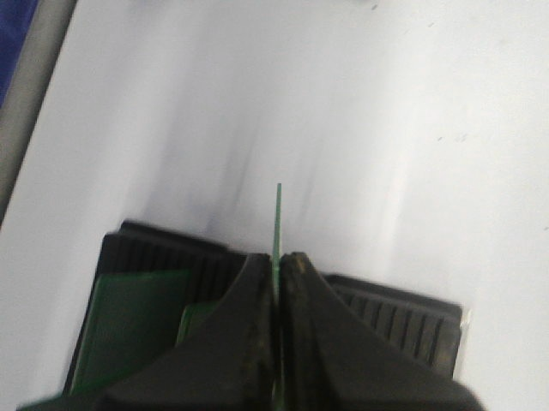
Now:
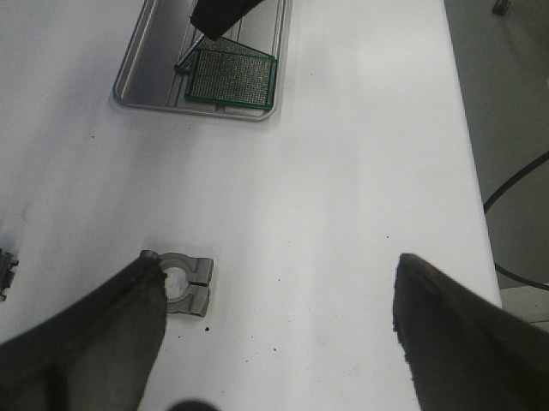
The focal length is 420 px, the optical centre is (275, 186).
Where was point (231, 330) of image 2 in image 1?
[387, 19]
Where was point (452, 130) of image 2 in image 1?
out of view
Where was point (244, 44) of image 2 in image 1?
out of view
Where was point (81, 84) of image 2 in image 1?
out of view
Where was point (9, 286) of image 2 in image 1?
out of view
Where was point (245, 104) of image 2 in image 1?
out of view
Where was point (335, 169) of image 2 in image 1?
out of view
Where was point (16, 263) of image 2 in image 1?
out of view
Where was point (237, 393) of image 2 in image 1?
[390, 64]
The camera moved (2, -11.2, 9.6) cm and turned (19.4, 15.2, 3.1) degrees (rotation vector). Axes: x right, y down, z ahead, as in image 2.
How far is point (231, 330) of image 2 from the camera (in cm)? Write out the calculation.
Match in image 1: (387, 19)
Lens distortion: small
Without the rotation = (387, 19) rotated by (-19.4, -15.2, -3.1) degrees = (264, 170)
Parallax in y = 170 − 330 = -160 px
Pixels from centre = 170 − 186 = -16 px
Depth = (focal length × move down − pixels from centre × move ahead) ÷ parallax = (420 × (-11.2) − (-16) × 9.6) ÷ (-160) = (-4704 − (-153.6)) ÷ (-160) = -4550.4 ÷ (-160) = 28.4 cm
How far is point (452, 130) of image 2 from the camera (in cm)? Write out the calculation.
Match in image 1: out of view, so can't triangulate
Estimated depth ≈ 39.2 cm
